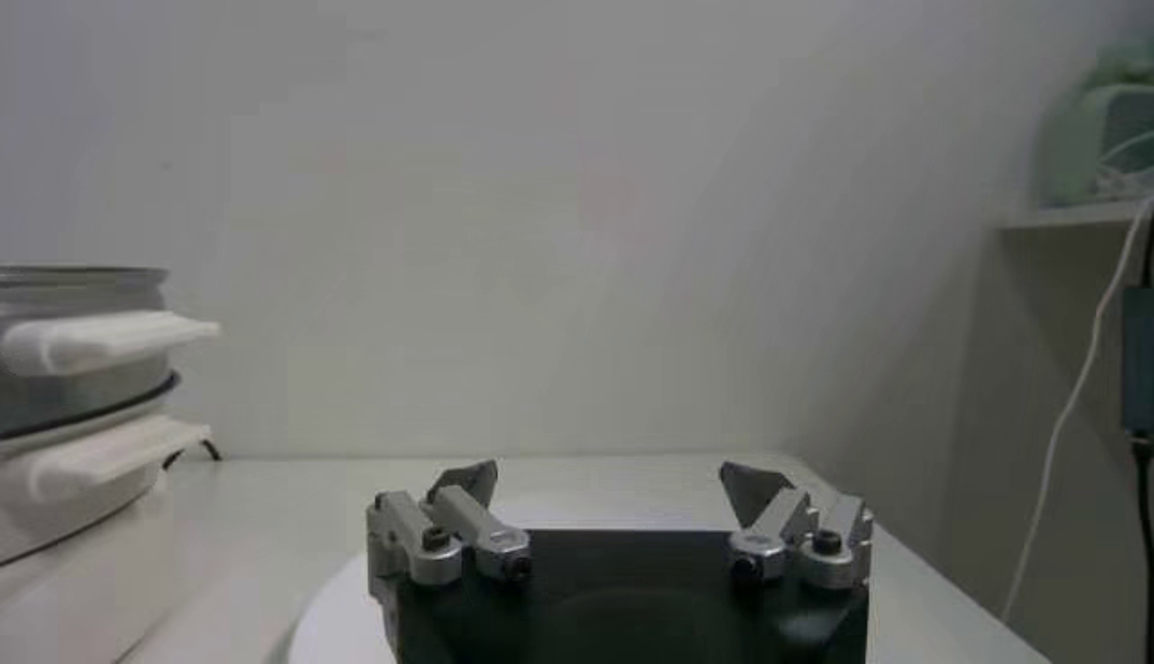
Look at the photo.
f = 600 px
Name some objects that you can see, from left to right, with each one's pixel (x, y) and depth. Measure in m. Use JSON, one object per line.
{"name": "white round plate", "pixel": [341, 623], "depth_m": 0.323}
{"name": "light green device", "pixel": [1099, 145], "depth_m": 0.624}

